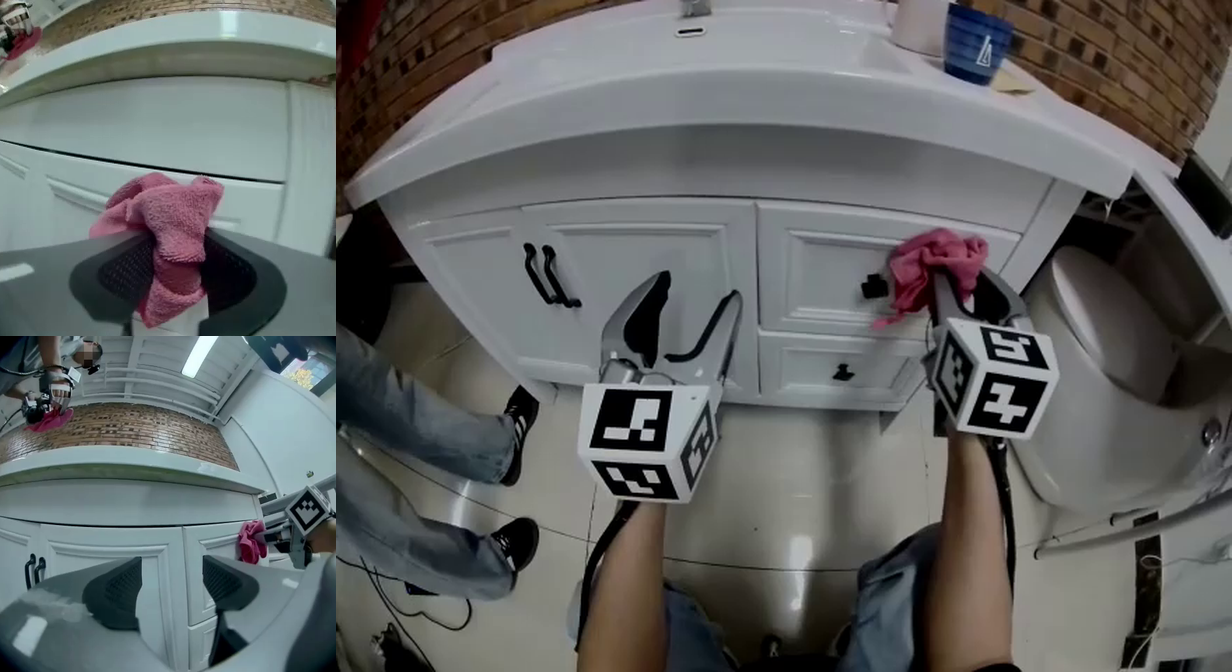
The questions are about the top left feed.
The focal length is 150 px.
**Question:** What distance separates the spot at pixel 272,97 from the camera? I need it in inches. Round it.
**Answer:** 4 in

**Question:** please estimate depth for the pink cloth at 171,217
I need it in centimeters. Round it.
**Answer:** 9 cm

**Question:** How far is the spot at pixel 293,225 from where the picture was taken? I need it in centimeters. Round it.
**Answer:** 9 cm

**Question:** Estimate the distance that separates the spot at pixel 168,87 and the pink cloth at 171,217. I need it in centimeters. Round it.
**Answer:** 11 cm

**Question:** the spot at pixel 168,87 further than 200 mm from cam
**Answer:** no

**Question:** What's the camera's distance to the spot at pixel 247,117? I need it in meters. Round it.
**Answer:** 0.11 m

